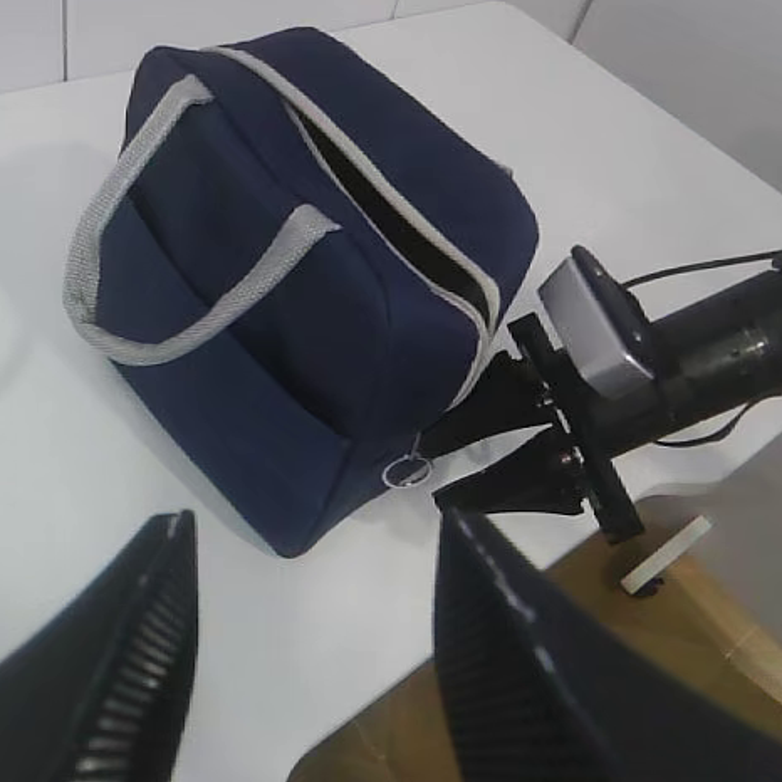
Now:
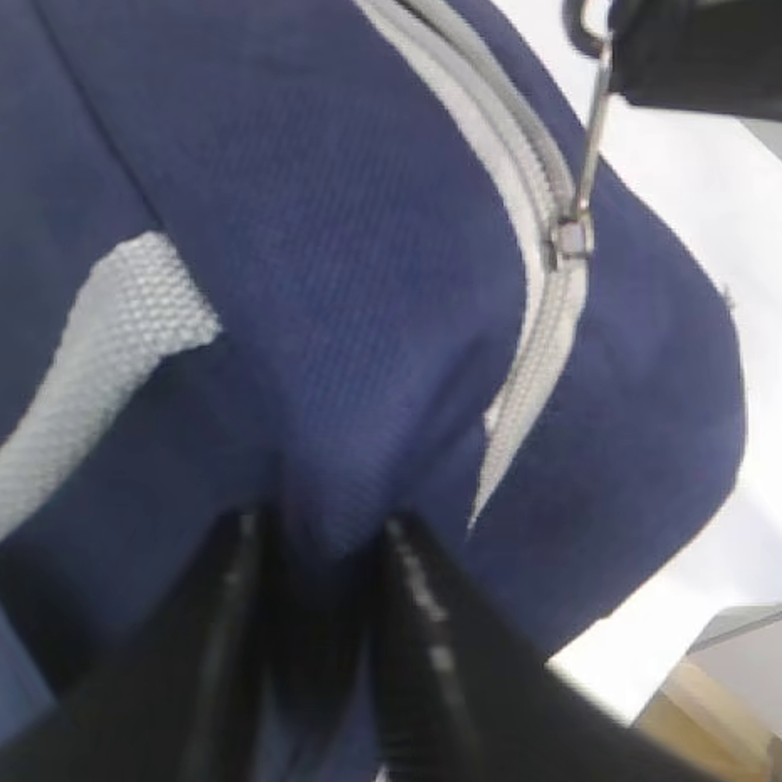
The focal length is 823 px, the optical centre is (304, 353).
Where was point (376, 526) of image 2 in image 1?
moved
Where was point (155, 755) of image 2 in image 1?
on the gripper
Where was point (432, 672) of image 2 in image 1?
on the gripper
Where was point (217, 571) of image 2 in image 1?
on the gripper
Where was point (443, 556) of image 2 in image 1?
on the gripper
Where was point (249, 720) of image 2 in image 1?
on the gripper
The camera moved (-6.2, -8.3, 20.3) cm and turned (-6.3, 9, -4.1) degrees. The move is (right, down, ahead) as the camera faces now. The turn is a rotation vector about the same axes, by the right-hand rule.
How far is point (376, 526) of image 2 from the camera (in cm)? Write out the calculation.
In image 1: it moved, so can't triangulate
Estimated depth ~ 10.8 cm
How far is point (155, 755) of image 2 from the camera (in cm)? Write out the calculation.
In image 1: it moves with the camera, so can't triangulate
Estimated depth ~ 6.3 cm
